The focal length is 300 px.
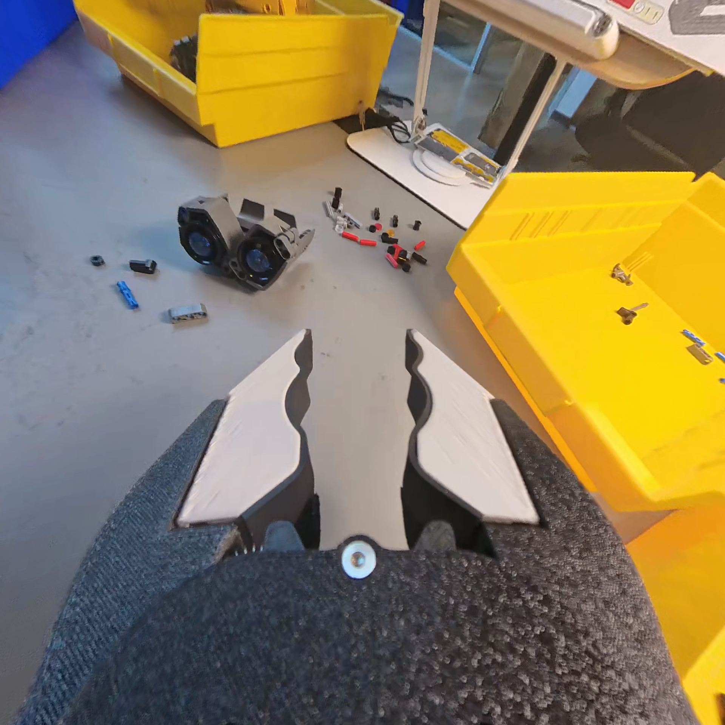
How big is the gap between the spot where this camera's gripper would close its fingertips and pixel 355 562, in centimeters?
11.0

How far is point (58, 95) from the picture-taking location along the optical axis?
0.317m

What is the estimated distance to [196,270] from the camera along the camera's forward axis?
23.8 cm

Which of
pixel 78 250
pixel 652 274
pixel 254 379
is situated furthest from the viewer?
pixel 652 274

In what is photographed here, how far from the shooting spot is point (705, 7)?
20.1 cm

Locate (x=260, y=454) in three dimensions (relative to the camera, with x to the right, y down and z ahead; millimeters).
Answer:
(-25, 23, 75)

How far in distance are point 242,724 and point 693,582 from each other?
0.549ft

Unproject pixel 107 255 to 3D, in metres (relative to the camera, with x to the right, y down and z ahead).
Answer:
(-0.191, -0.080, 0.227)

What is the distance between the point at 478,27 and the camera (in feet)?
13.030

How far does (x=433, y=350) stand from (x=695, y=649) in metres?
0.116

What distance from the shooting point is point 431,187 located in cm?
37.0

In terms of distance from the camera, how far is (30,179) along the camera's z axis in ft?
0.819

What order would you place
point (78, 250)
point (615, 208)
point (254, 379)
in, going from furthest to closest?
point (615, 208), point (78, 250), point (254, 379)

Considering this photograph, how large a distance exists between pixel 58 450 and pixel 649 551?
32.0 centimetres

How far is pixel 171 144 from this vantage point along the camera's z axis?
314mm

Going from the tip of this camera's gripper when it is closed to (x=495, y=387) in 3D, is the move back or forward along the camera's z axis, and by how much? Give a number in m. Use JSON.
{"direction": "forward", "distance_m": 0.087}

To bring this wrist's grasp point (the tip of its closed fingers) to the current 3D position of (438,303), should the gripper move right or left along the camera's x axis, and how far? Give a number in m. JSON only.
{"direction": "right", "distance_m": 0.069}

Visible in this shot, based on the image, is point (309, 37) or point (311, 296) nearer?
point (311, 296)

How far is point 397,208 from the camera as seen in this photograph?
339 mm

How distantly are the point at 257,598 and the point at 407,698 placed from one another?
0.024 metres

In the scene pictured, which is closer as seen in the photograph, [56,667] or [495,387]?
[56,667]

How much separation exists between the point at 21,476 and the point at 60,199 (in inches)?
8.83

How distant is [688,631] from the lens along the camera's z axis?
0.315ft

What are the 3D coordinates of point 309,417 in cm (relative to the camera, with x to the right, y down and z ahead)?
(-3.4, 3.6, 19.6)

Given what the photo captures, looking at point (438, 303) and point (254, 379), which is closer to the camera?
point (254, 379)

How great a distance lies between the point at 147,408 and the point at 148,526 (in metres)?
0.145

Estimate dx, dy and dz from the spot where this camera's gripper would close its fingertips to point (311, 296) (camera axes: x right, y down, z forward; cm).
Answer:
(-4.2, -4.0, 9.6)
